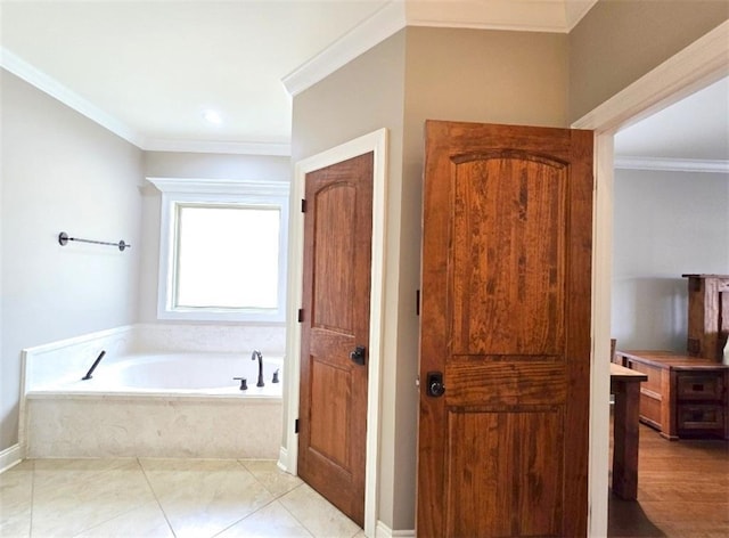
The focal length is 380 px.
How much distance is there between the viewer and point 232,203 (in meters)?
3.74

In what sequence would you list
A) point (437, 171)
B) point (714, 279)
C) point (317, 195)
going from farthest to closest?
point (714, 279), point (317, 195), point (437, 171)

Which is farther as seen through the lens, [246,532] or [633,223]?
[633,223]

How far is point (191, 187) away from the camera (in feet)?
12.1

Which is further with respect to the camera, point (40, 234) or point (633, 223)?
point (633, 223)

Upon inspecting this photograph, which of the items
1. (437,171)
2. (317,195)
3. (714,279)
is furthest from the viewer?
(714,279)

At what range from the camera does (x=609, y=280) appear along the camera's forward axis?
1690mm

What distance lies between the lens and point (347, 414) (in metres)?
2.04

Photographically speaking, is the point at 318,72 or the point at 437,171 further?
the point at 318,72

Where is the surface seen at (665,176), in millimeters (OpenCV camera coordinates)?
(2984, -920, 3748)

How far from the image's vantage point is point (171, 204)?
3.73 meters

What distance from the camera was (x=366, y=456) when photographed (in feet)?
6.26

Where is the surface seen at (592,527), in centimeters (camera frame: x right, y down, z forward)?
(103, 116, 170)

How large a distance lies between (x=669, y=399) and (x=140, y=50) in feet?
15.1

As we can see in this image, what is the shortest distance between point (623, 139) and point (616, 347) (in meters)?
1.96

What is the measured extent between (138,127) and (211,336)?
2030mm

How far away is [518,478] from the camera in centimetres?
164

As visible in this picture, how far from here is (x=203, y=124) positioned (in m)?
3.25

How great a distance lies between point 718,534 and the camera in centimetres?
200

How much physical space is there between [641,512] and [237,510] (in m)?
2.30

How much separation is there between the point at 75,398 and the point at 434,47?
3.09 metres

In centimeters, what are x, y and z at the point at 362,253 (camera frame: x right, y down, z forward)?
(-1, -8, 197)

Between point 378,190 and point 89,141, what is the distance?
8.60 ft
